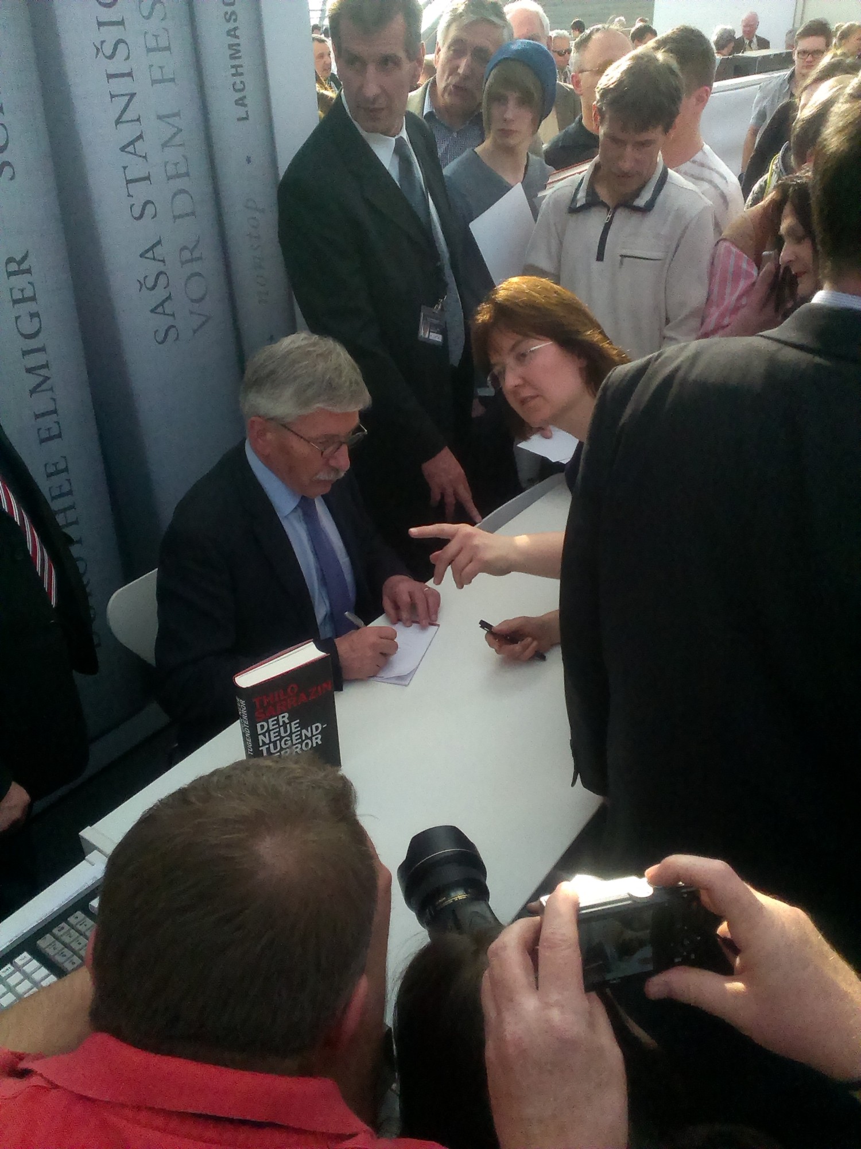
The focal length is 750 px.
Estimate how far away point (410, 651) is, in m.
1.595
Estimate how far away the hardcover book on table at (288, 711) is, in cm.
108.7
